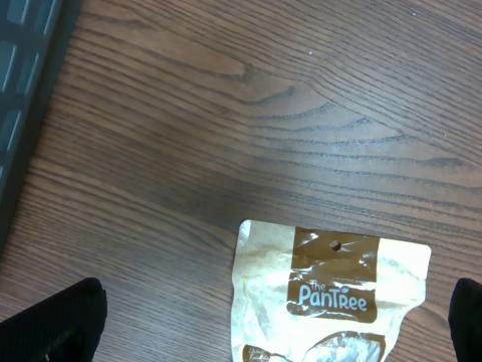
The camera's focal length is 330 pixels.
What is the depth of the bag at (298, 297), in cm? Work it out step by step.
Real size ≈ 14.7 cm
Edges: (234, 289), (406, 312)
Size in pixels = √((406 − 234)² + (312 − 289)²) = 174 px
Depth = focal length × real size ÷ size in pixels = 330 × 14.7 ÷ 174 = 27.9 cm
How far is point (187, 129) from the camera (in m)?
0.245
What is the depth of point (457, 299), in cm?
8.7
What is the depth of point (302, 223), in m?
0.260
